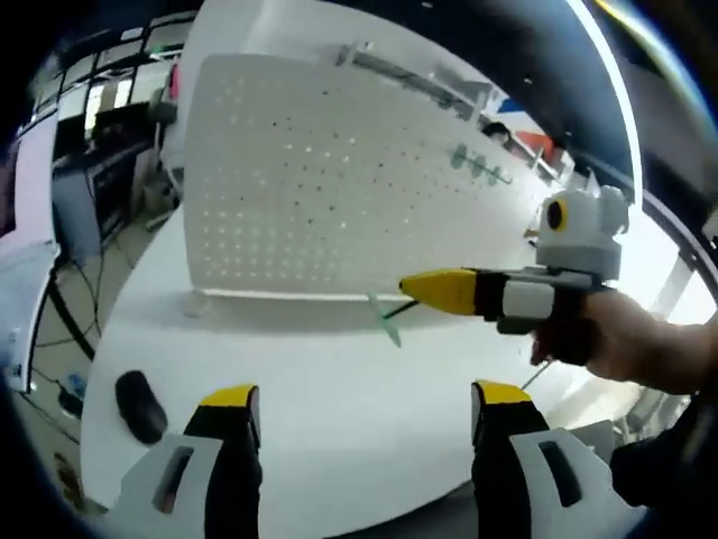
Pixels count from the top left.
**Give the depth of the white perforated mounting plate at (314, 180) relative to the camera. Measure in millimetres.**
299 mm

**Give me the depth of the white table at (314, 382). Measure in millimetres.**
305 mm

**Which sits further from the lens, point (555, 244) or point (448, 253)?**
point (448, 253)

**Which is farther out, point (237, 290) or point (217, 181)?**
point (237, 290)

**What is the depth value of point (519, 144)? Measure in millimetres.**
2509 mm

